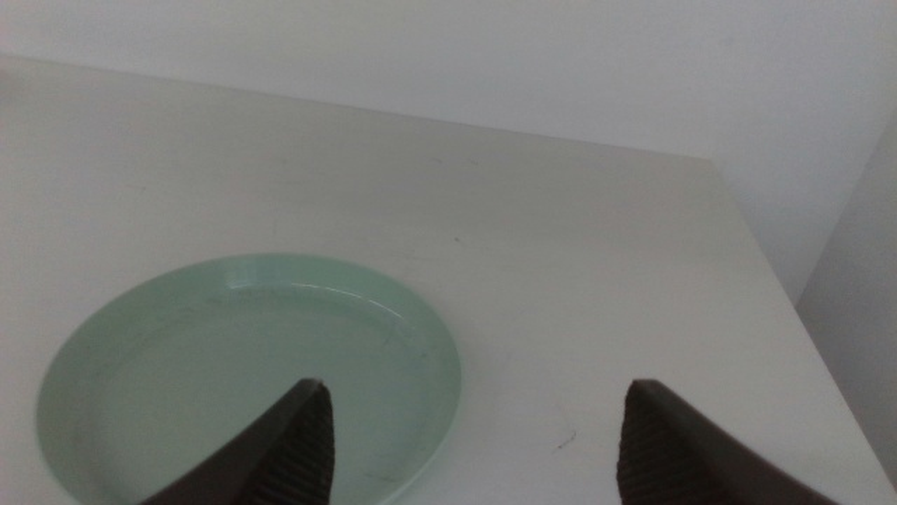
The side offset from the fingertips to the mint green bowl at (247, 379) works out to 0.11 m to the left.
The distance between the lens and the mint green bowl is 0.32 m.
